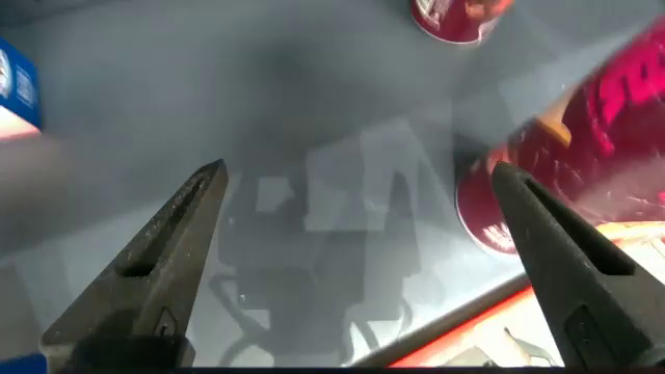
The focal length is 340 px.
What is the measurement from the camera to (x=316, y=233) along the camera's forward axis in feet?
0.66

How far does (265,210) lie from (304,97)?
8.1cm

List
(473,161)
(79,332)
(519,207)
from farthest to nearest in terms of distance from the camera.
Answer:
(473,161), (519,207), (79,332)

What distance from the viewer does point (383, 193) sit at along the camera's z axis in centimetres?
21.2

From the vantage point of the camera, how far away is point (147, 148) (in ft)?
0.68

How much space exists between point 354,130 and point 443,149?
0.06m

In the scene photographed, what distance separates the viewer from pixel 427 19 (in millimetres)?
238

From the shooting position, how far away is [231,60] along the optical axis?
23.0cm

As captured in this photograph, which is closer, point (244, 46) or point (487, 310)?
point (487, 310)

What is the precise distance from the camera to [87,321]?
2.62 inches

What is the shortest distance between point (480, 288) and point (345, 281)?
81mm

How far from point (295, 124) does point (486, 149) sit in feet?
0.42

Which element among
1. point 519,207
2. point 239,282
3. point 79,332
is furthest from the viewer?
point 239,282

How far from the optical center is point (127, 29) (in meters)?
0.23

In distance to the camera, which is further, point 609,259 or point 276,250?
point 276,250

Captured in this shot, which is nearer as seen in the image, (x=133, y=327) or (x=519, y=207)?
(x=133, y=327)

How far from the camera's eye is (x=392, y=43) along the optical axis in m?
0.25

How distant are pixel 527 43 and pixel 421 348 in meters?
0.23

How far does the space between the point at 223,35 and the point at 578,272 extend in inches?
9.56

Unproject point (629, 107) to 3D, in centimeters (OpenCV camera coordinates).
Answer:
(9.7, -2.8, 11.3)

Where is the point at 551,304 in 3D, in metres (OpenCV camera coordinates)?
(0.059, 0.031, 0.093)

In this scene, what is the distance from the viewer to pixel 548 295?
0.310ft

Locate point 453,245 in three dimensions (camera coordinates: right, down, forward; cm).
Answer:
(7.1, 3.3, 20.7)
